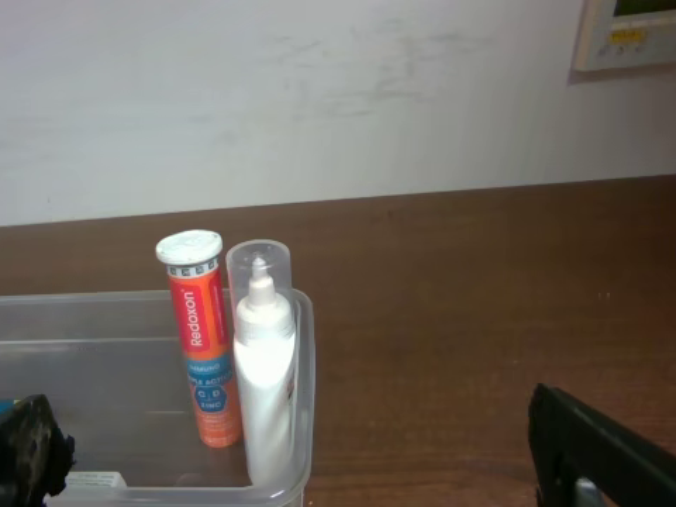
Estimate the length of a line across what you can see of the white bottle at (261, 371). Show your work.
Physical size ≈ 2.7 cm
Endpoints: (237, 371), (295, 371)
Apparent size = 295 - 237 = 58 px
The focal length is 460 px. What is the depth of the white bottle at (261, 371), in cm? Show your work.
Depth = focal length × physical size / apparent size = 460 × 2.7 / 58 = 21.4 cm
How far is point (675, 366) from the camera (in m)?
0.315
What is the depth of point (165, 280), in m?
0.489
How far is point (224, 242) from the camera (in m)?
0.554
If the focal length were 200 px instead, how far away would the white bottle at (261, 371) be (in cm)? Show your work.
Depth = focal length × physical size / apparent size = 200 × 2.7 / 58 = 9.3 cm
